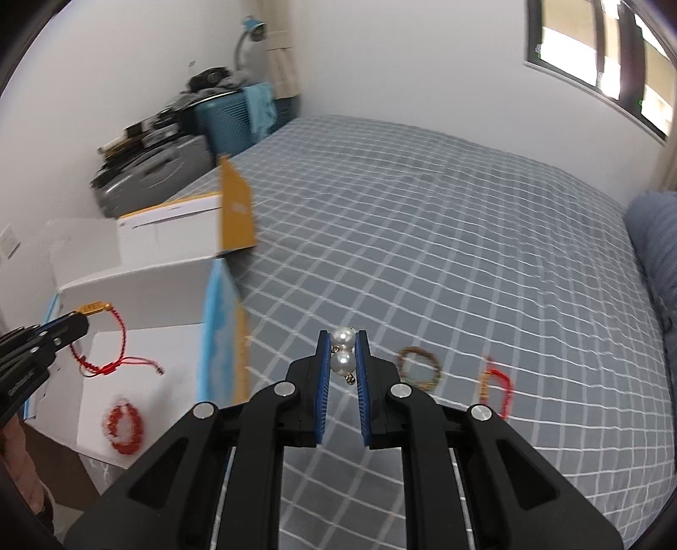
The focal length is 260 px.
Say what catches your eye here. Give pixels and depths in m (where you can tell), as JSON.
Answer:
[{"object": "brown bead bracelet", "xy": [420, 372]}, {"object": "pearl earring", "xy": [342, 350], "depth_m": 0.116}, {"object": "red bead bracelet", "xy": [124, 428]}, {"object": "checked bedspread", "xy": [444, 254], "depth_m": 0.470}]

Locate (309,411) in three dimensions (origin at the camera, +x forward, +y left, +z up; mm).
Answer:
(67, 11, -39)

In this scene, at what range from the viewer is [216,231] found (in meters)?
0.47

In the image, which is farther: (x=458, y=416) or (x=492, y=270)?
(x=492, y=270)

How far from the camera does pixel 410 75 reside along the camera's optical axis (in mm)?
768

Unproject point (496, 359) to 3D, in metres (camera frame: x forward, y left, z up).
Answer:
(0.306, -0.208, -0.115)

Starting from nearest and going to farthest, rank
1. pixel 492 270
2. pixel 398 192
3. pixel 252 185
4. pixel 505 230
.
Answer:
pixel 492 270 → pixel 505 230 → pixel 398 192 → pixel 252 185

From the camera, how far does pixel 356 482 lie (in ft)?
0.68

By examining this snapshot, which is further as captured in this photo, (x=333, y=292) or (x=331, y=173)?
(x=331, y=173)

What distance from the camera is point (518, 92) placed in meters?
0.61

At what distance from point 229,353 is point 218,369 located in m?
0.04

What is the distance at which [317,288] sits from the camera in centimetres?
40.3

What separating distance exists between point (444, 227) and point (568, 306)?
0.32 metres

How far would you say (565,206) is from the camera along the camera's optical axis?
0.58m

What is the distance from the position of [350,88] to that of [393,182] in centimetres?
60.5

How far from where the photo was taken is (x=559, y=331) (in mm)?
329

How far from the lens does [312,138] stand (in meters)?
0.90

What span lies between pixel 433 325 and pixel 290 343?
0.655 feet
